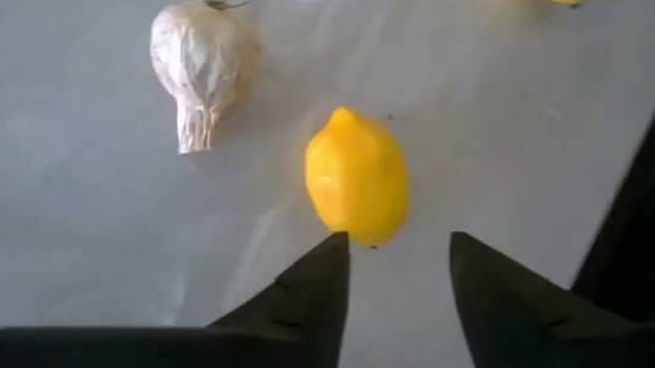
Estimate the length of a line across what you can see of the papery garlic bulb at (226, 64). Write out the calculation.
Real size ≈ 4.4 cm
Edge pixels: (163, 85), (261, 54)
Size in pixels = √((261 − 163)² + (85 − 54)²) = 103 px
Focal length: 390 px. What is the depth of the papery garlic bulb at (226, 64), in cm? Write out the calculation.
Depth = focal length × real size ÷ size in pixels = 390 × 4.4 ÷ 103 = 16.7 cm
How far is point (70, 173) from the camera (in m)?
0.18
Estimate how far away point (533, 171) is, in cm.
25.8
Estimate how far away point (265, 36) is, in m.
0.19
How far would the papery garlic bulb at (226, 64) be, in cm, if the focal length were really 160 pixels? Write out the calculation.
Depth = focal length × real size ÷ size in pixels = 160 × 4.4 ÷ 103 = 6.8 cm
